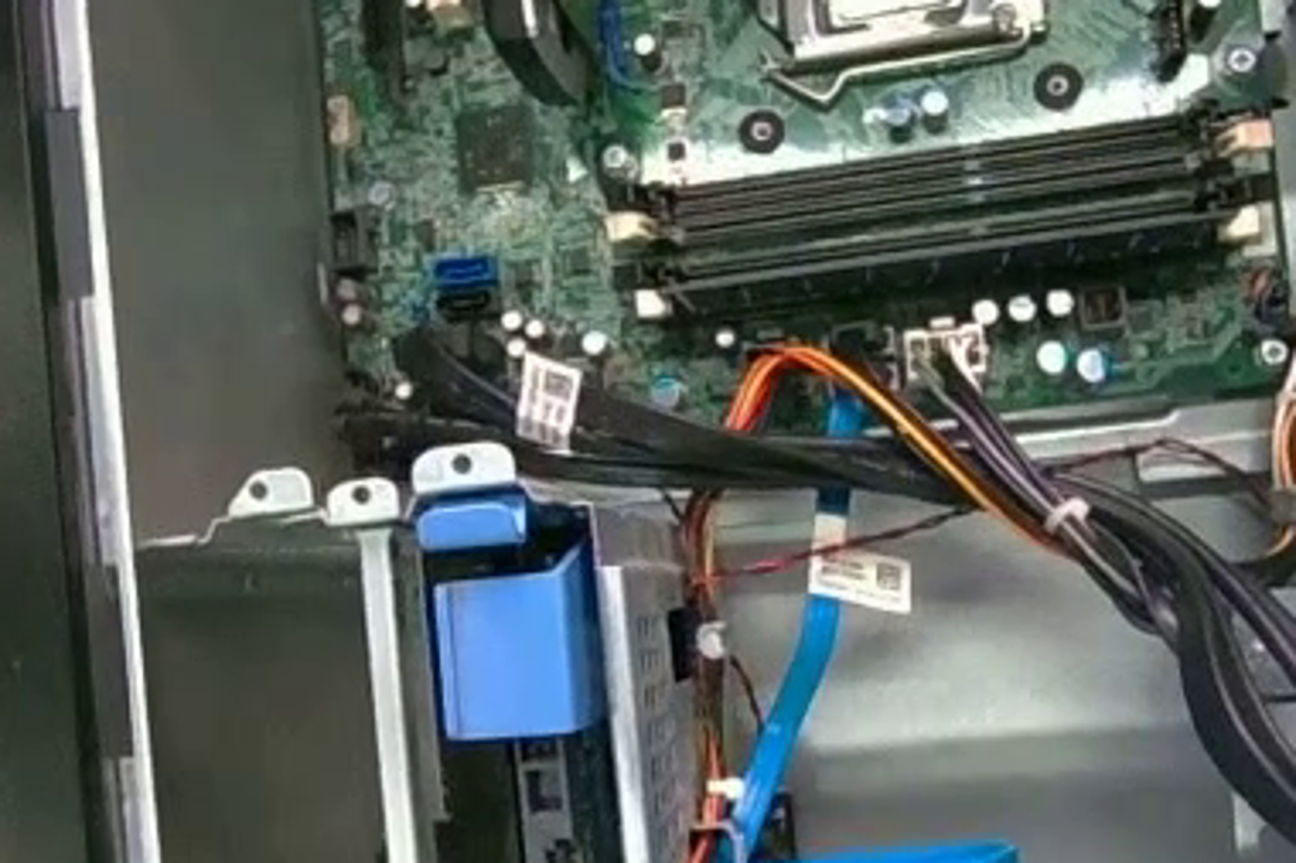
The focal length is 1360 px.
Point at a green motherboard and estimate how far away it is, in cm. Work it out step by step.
Pixel: (878, 59)
Endpoints: (325, 76), (1273, 76)
Span in the image = 1273 - 325 = 948 px
Real span ≈ 25.1 cm
Distance from the camera = focal length * real span / span in the image = 1360 * 25.1 / 948 = 36.0 cm
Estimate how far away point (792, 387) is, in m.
0.354
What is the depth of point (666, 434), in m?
0.293
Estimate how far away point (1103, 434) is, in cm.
35.0
